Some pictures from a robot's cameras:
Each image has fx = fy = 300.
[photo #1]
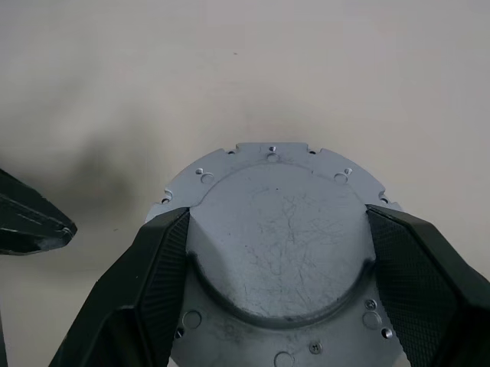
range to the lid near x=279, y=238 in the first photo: 91 millimetres
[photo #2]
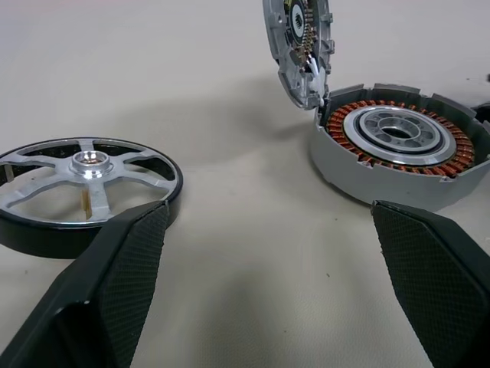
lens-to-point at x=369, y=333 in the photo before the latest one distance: 79 millimetres
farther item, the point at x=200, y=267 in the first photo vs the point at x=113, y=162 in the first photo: the point at x=113, y=162 in the first photo
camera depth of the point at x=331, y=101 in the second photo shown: 195 millimetres
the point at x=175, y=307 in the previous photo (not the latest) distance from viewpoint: 77 millimetres
